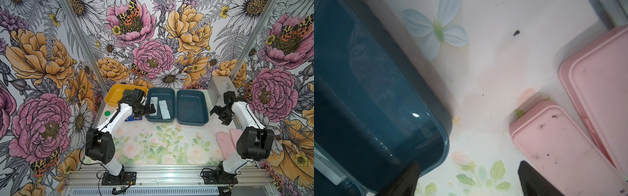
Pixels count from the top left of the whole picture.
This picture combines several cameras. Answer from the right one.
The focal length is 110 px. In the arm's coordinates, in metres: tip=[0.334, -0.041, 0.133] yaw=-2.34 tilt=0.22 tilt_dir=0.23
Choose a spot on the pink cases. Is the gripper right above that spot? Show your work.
Pink cases: at (560, 147)
Going straight down, the gripper lands at: (480, 106)
Error right in the image ~ 0.130 m
Error up in the image ~ -0.042 m
Image right, in the arm's axes = (cos(yaw), sin(yaw)) = (cos(-2.34), sin(-2.34)) = (-0.696, -0.718)
Image up, in the arm's axes = (-sin(yaw), cos(yaw)) = (0.718, -0.696)
Move = error right * image right + error up * image up = 0.130 * (-0.696, -0.718) + (-0.042) * (0.718, -0.696) = (-0.121, -0.064) m
Goal = tip + move = (0.334, -0.041) + (-0.121, -0.064) = (0.213, -0.105) m
Distance to move = sqrt((-0.121)**2 + (-0.064)**2) = 0.137 m
Lined up (within 0.02 m)? 0.137 >= 0.02, so no
